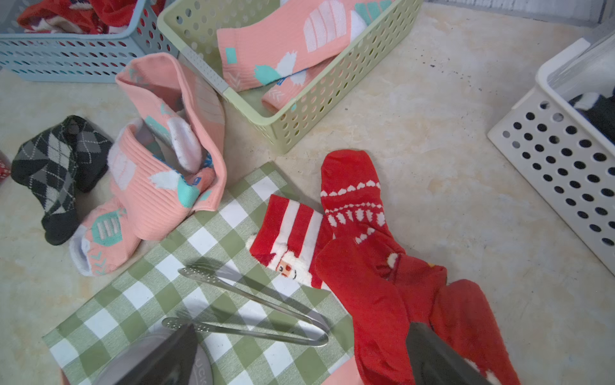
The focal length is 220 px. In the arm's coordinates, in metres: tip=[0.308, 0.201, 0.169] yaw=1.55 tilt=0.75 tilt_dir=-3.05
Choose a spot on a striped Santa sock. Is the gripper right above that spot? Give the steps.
Striped Santa sock: at (293, 235)
Spot straight below the gripper: (318, 295)
Gap right in the image ≈ -0.026 m
Gap up in the image ≈ 0.057 m
Image right, in the arm's axes = (cos(yaw), sin(yaw)) = (cos(1.55), sin(1.55)) = (0.021, 1.000)
Image up, in the arm's axes = (-sin(yaw), cos(yaw)) = (-1.000, 0.021)
Move = gap right × image right + gap up × image up = -0.026 × (0.021, 1.000) + 0.057 × (-1.000, 0.021) = (-0.058, -0.025) m
Target = tip + move = (0.308, 0.201) + (-0.058, -0.025) = (0.250, 0.176) m
Distance to move = √((-0.058)² + (-0.025)²) = 0.063 m
Lined up (within 0.02 m)? 0.063 ≥ 0.02, so no
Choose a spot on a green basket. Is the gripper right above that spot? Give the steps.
Green basket: at (191, 20)
Spot straight below the gripper: (318, 295)
Gap right in the image ≈ -0.158 m
Gap up in the image ≈ 0.312 m
Image right, in the arm's axes = (cos(yaw), sin(yaw)) = (cos(1.55), sin(1.55)) = (0.021, 1.000)
Image up, in the arm's axes = (-sin(yaw), cos(yaw)) = (-1.000, 0.021)
Move = gap right × image right + gap up × image up = -0.158 × (0.021, 1.000) + 0.312 × (-1.000, 0.021) = (-0.315, -0.151) m
Target = tip + move = (0.308, 0.201) + (-0.315, -0.151) = (-0.007, 0.050) m
Distance to move = √((-0.315)² + (-0.151)²) = 0.349 m
Lined up (within 0.02 m)? 0.349 ≥ 0.02, so no
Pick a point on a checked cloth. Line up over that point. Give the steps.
Checked cloth: at (150, 293)
Spot straight below the gripper: (318, 295)
Gap right in the image ≈ -0.197 m
Gap up in the image ≈ -0.001 m
Image right, in the arm's axes = (cos(yaw), sin(yaw)) = (cos(1.55), sin(1.55)) = (0.021, 1.000)
Image up, in the arm's axes = (-sin(yaw), cos(yaw)) = (-1.000, 0.021)
Move = gap right × image right + gap up × image up = -0.197 × (0.021, 1.000) + (-0.001) × (-1.000, 0.021) = (-0.003, -0.197) m
Target = tip + move = (0.308, 0.201) + (-0.003, -0.197) = (0.305, 0.004) m
Distance to move = √((-0.003)² + (-0.197)²) = 0.197 m
Already lined up (within 0.02 m)? 0.197 ≥ 0.02, so no
